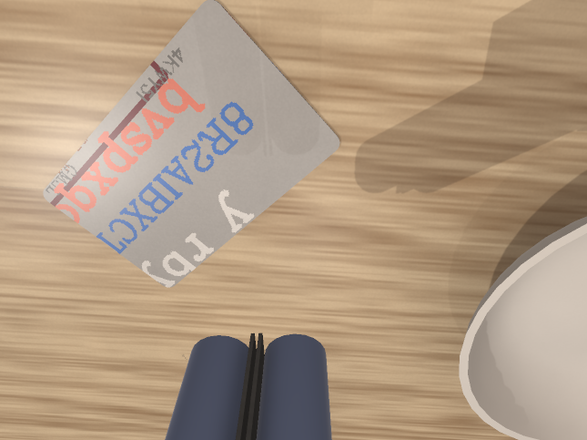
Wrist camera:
(1) How far does the card at (192, 150) lie from the point of view of this shot?
Solution: Approx. 12.9cm
(2) What is the distance between the camera and point (544, 46)?
Solution: Approx. 11.1cm
(3) Please tell me the depth of point (564, 6) as seen from the camera.
Solution: Approx. 10.6cm
(4) Let me know the depth of the bowl at (559, 339).
Solution: Approx. 15.9cm
(5) Which is closest to the camera between point (499, 339) and point (147, 414)?
Solution: Point (499, 339)
(6) Camera distance of point (545, 289)?
Solution: Approx. 14.7cm
(7) Roughly how far is the card at (192, 150) from point (147, 414) in the actual scene?
Solution: Approx. 13.8cm
(8) Tell me how far it is between the bowl at (559, 339) and point (564, 6).
Solution: Approx. 12.1cm
